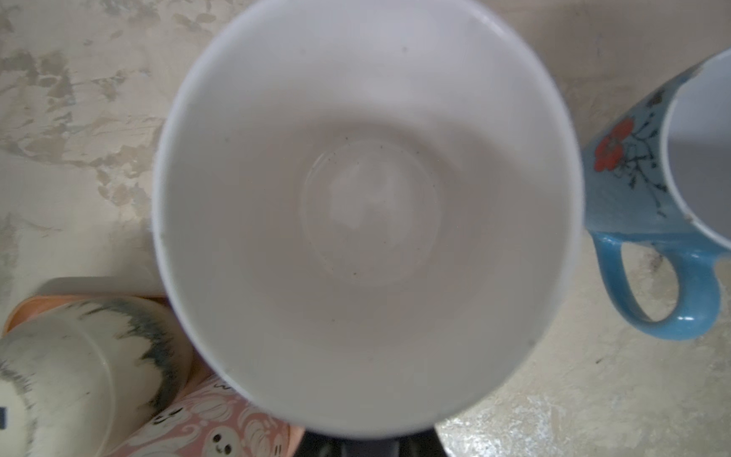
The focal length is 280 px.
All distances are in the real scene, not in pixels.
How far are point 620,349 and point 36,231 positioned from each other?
19.31 inches

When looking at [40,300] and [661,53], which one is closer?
[661,53]

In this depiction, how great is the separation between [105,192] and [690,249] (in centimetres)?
39.7

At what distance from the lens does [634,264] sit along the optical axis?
0.666 feet

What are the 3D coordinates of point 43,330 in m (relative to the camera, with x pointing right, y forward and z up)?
(-0.184, 0.166, -0.054)

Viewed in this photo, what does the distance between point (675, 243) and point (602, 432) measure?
154 millimetres

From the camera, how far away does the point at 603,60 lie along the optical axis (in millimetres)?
211

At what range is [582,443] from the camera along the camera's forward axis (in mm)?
203

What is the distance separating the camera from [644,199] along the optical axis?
12.2 cm

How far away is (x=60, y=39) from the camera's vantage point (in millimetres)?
269

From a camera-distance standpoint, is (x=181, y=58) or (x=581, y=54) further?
(x=181, y=58)

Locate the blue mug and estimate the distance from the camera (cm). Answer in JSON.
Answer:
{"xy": [625, 178], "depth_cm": 12.9}

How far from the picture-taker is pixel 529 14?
219 mm

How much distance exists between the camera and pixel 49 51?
0.270m

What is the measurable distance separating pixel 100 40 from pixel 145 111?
8.5cm

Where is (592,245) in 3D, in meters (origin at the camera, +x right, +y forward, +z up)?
(0.166, 0.206, -0.011)

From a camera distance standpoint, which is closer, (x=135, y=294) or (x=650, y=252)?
(x=650, y=252)

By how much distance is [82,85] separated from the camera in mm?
263
